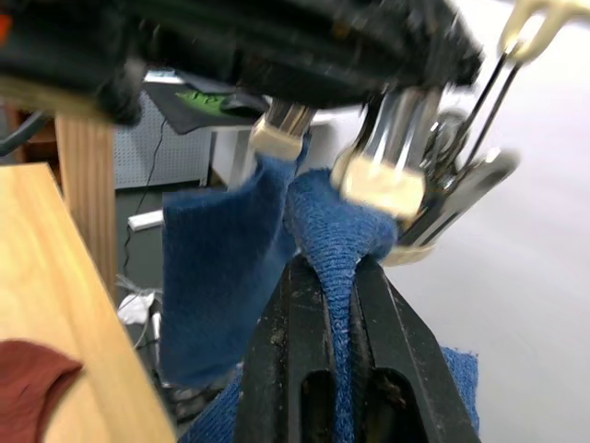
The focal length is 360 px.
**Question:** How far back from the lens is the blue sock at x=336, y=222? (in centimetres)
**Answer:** That's 8.1 cm.

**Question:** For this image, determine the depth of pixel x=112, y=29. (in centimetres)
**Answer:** The camera is 7.0 cm from pixel x=112, y=29.

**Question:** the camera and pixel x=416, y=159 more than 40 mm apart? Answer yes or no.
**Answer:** yes

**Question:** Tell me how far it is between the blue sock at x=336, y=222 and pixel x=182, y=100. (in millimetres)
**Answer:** My estimate is 875 mm.

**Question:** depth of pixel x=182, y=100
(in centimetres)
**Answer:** Close to 85.9 cm.

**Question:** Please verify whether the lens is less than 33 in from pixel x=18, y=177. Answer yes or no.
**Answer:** yes

